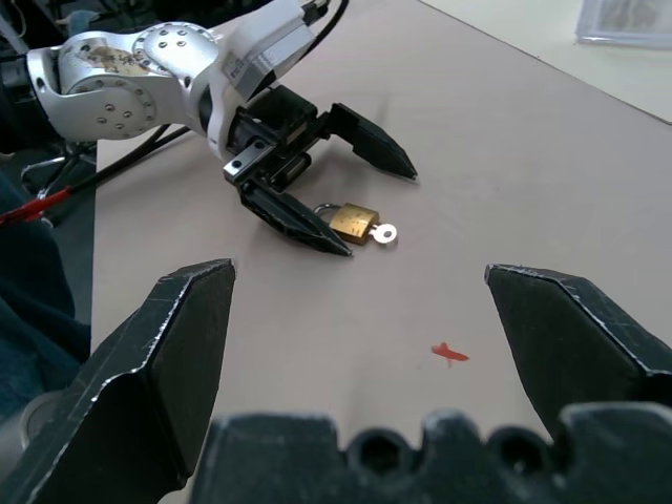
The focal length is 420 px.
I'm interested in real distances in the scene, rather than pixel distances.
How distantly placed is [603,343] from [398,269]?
164mm

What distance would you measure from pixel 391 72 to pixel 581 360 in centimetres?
35.4

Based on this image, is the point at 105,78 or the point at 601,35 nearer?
the point at 105,78

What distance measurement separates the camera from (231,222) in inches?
10.87

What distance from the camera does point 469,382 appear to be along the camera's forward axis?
7.07 inches

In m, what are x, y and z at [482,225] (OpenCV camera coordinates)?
(0.085, -0.015, 0.240)

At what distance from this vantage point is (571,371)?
0.072m

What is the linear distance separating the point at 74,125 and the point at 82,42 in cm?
5.4

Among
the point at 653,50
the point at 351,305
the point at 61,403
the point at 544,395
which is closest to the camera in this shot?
the point at 61,403

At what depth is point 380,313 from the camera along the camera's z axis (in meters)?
0.211

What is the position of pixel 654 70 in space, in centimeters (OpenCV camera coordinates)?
(24.1, -13.6, 31.2)

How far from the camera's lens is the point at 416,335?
199 mm

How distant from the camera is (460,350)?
19.0 cm

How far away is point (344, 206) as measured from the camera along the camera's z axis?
0.261 meters

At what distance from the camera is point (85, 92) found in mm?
268

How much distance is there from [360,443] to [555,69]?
0.375 m

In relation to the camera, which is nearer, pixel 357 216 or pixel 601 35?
pixel 357 216

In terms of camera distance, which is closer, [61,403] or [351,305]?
[61,403]

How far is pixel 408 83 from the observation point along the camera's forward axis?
35.7 cm

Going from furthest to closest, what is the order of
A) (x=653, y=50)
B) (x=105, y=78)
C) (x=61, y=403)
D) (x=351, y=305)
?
(x=653, y=50)
(x=105, y=78)
(x=351, y=305)
(x=61, y=403)

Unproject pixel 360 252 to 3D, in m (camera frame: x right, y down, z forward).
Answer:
(0.015, 0.001, 0.240)

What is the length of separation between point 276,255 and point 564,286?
19.0cm

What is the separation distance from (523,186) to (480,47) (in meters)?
0.196
